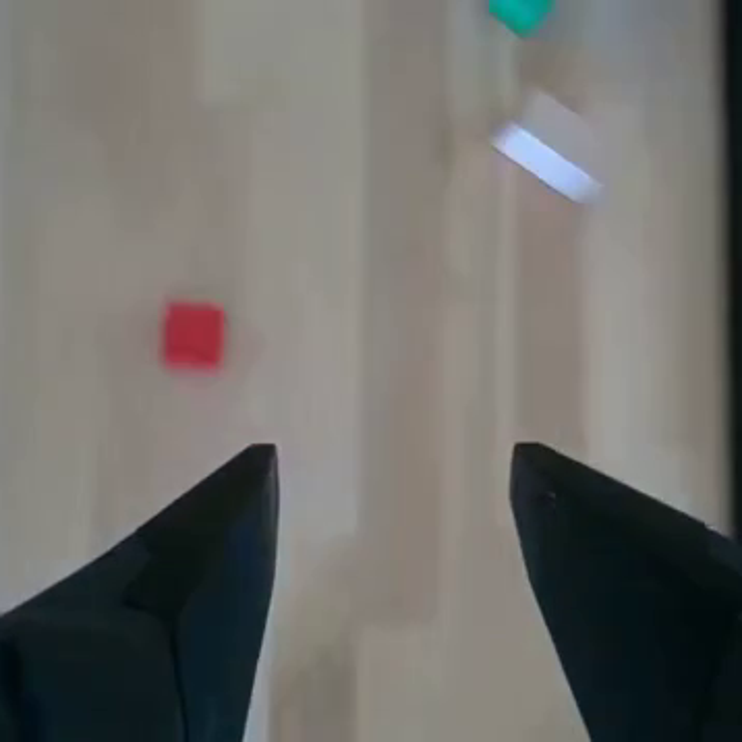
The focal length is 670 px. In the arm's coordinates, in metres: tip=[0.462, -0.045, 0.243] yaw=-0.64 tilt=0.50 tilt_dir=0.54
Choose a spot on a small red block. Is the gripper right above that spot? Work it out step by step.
Small red block: pixel (195, 318)
Spot straight below the gripper: (244, 446)
Gap right in the image ~ -0.028 m
Gap up in the image ~ 0.068 m
Image right, in the arm's axes = (cos(yaw), sin(yaw)) = (cos(-0.64), sin(-0.64)) = (0.802, -0.597)
Image up, in the arm's axes = (-sin(yaw), cos(yaw)) = (0.597, 0.802)
Move = gap right * image right + gap up * image up = -0.028 * (0.802, -0.597) + 0.068 * (0.597, 0.802) = (0.018, 0.071) m
Target = tip + move = (0.462, -0.045) + (0.018, 0.071) = (0.480, 0.026) m
Length of the move = sqrt(0.018**2 + 0.071**2) = 0.073 m
Lined up (within 0.02 m)? 0.073 >= 0.02, so no
